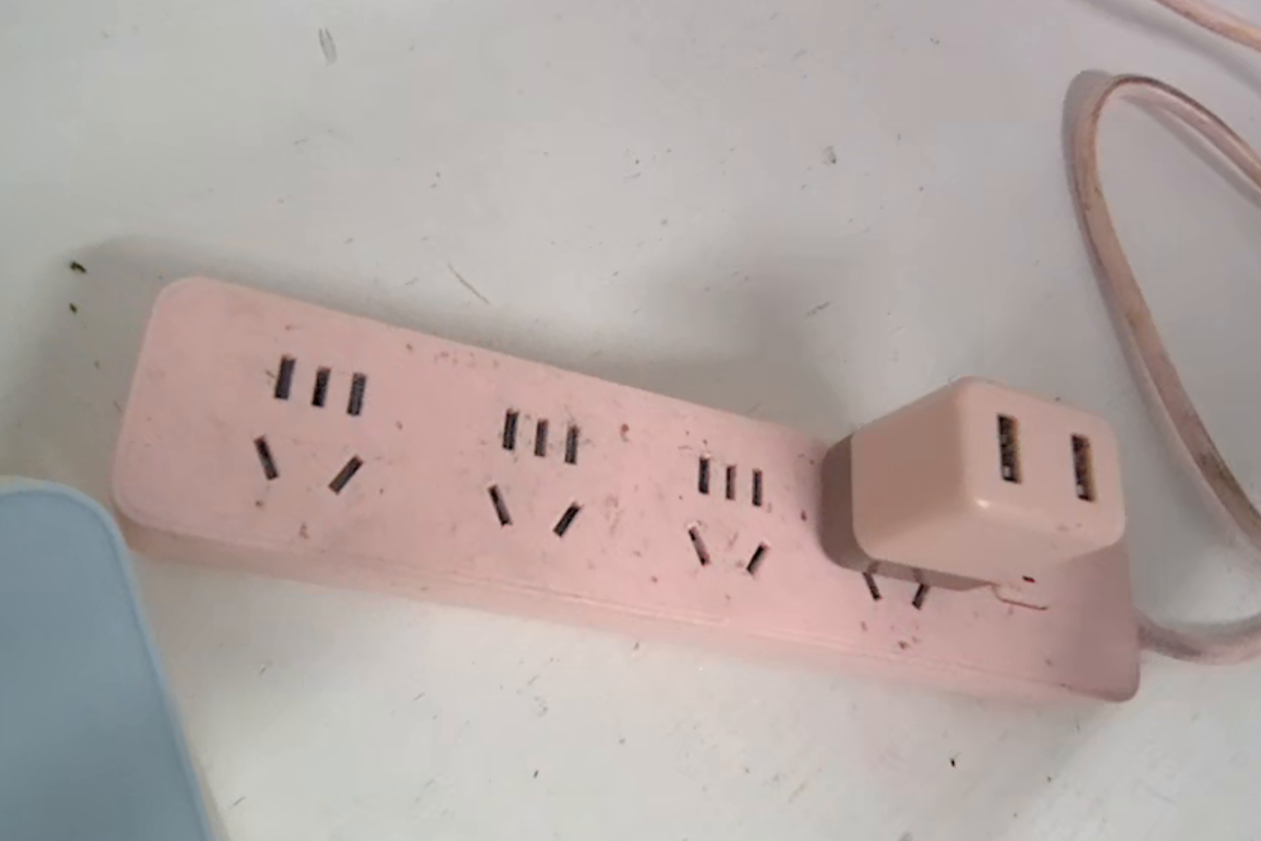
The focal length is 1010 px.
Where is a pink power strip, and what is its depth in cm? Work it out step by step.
Pixel: (331, 450)
Edges: (611, 628), (668, 399)
Apparent size = √((668 − 611)² + (628 − 399)²) = 236 px
Real size ≈ 4.6 cm
Distance from the camera = focal length × real size / apparent size = 1010 × 4.6 / 236 = 19.7 cm
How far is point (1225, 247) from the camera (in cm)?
36.2
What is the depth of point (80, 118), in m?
0.21
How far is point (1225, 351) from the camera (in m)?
0.34
